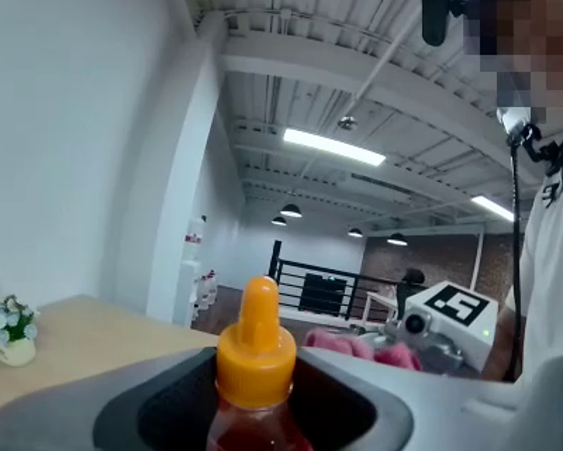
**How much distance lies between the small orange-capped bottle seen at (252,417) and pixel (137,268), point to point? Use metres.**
1.33

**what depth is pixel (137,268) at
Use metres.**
1.08

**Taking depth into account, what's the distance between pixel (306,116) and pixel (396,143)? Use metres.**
1.40

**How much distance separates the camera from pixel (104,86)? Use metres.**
0.68

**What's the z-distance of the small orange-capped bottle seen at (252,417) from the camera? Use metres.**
0.08

